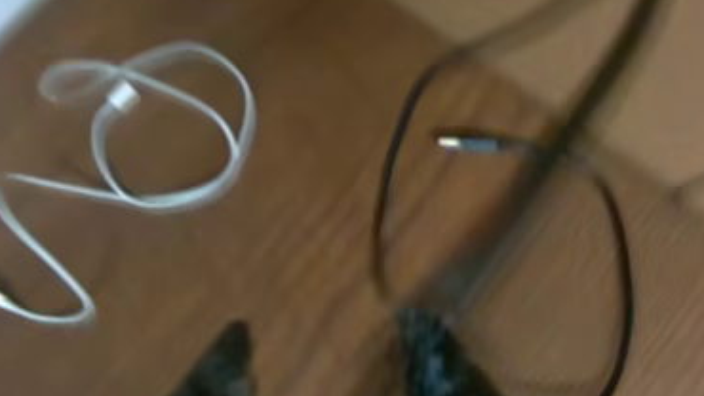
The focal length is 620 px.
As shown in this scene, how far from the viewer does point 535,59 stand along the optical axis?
362 mm

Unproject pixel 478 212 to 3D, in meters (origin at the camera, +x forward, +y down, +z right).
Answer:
(0.369, 0.008, 0.074)

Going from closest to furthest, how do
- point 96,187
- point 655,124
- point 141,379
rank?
point 655,124 < point 141,379 < point 96,187

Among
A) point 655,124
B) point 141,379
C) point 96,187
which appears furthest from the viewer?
point 96,187

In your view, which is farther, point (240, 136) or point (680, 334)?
point (240, 136)

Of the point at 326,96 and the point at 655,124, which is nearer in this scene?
the point at 655,124

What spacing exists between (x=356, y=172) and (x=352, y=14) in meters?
0.109

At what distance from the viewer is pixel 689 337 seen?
34.6cm

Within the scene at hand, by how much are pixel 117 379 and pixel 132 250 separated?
76 mm

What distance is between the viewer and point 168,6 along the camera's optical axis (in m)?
0.416

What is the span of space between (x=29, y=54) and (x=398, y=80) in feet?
0.849

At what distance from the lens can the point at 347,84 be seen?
394 mm

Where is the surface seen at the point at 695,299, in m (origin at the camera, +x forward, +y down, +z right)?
(0.350, 0.055, 0.187)

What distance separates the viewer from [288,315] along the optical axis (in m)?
0.363

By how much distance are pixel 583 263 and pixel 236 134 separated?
0.723 ft

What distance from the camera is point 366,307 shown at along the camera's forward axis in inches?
14.21

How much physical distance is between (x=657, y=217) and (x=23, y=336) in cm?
38.1

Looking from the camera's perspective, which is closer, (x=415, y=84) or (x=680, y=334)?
(x=680, y=334)

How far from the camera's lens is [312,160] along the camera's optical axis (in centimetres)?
38.3

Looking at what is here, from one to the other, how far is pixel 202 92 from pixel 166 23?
0.060 m

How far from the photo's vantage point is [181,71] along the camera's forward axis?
40.4 centimetres

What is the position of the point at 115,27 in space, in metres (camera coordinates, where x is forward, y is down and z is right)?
(0.416, -0.119, -0.166)

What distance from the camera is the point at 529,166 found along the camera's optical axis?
0.373 meters
